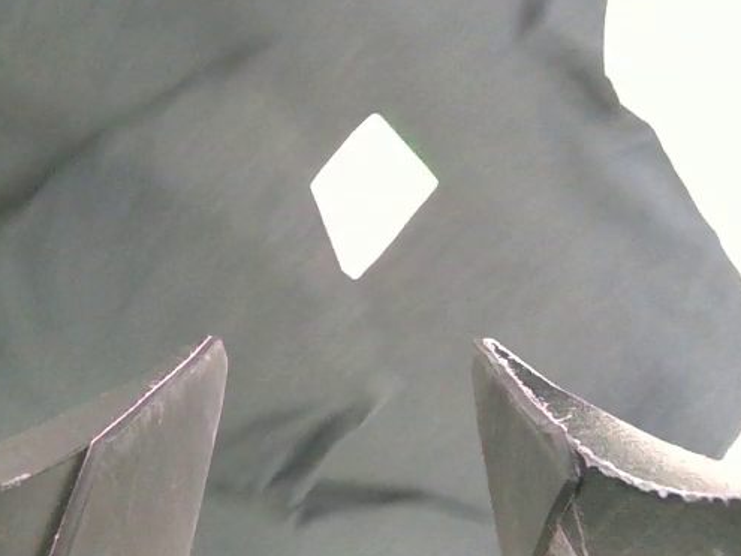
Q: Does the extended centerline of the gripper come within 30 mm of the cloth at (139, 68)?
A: No
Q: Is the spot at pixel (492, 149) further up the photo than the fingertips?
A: Yes
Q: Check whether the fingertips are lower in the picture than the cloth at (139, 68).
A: Yes
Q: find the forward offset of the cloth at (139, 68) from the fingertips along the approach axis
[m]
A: 0.102
